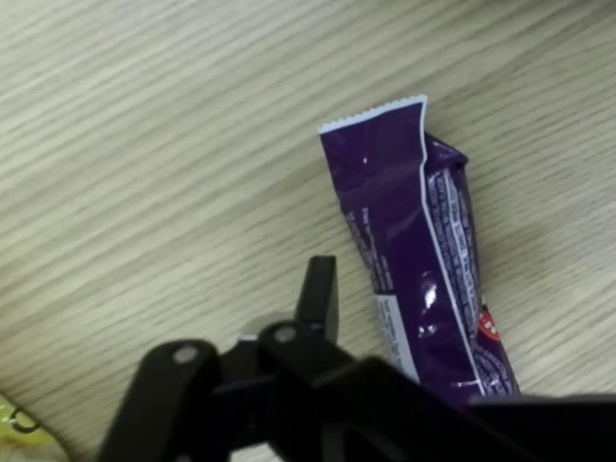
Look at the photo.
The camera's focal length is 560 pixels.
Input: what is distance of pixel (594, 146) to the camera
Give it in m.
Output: 0.184 m
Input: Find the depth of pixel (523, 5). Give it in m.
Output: 0.180 m
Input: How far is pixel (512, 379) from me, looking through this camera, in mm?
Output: 175 mm
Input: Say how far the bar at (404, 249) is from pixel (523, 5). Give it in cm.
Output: 9.5 cm
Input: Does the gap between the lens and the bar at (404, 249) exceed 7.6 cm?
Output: yes
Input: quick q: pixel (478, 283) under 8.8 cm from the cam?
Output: no
